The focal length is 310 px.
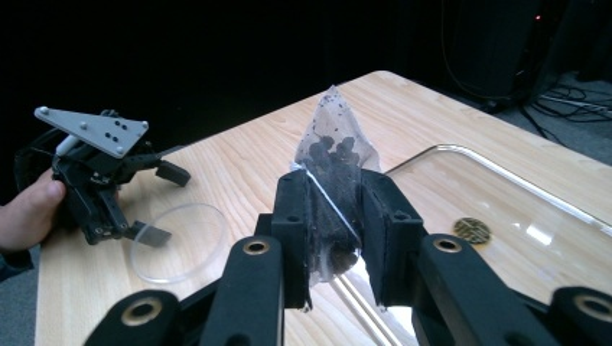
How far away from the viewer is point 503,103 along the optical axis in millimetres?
1483

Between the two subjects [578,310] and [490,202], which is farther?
[490,202]

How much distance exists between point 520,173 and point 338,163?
36.8cm

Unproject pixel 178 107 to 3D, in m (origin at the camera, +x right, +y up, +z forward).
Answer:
(-0.451, 0.232, 1.110)

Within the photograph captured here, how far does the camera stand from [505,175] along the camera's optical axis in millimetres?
369

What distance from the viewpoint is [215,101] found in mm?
1182

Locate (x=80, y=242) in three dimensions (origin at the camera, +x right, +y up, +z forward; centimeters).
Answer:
(-26.0, -8.1, 36.0)

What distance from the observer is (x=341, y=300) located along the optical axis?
0.911ft

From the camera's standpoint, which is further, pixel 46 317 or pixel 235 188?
pixel 235 188

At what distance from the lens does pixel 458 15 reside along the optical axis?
1338 millimetres

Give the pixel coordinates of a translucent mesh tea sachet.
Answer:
(332, 153)

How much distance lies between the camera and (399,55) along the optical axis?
1.442 m

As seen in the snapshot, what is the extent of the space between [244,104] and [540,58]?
1.280m

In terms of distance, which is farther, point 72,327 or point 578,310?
point 72,327

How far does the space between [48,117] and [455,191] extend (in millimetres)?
402

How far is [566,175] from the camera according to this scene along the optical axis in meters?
0.361

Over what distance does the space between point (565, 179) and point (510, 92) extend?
129.5cm

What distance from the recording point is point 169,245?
0.331 m
